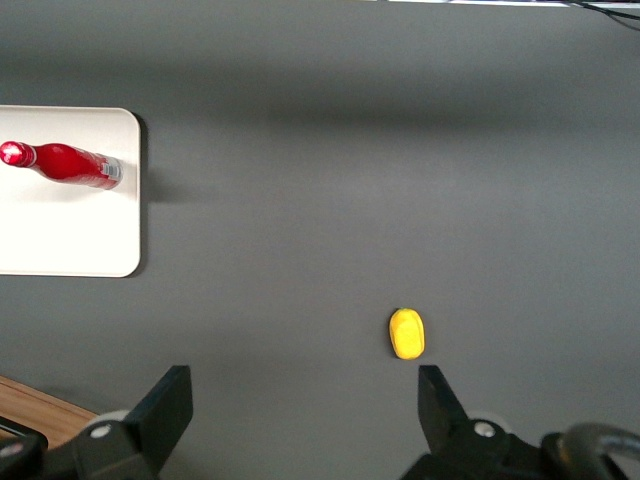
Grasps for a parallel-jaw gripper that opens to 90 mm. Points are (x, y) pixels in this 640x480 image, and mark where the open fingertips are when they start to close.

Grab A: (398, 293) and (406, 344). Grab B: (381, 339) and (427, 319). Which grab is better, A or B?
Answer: B

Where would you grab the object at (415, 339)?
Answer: [[383, 331], [426, 330]]

